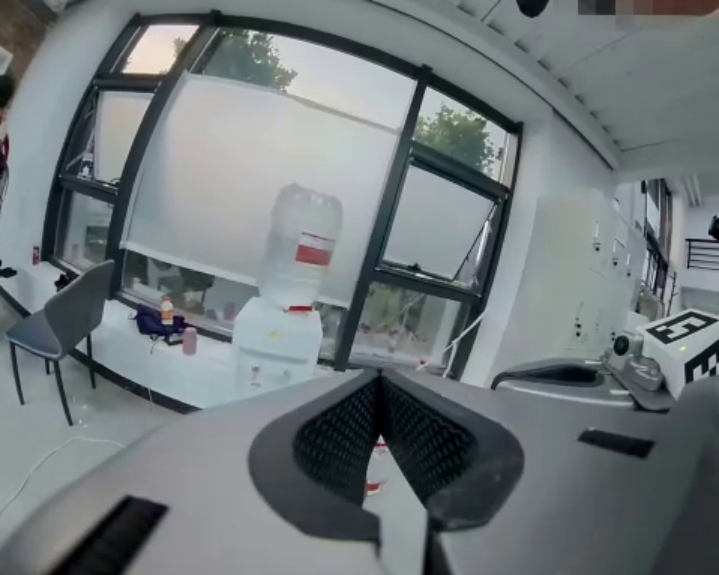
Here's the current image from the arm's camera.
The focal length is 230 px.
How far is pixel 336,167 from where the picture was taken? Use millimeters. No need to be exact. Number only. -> 1281
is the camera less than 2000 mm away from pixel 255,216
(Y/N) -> Y.
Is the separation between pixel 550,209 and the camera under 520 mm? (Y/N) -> N.
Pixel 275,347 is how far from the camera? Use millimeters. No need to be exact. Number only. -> 757
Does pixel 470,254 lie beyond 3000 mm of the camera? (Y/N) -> N.
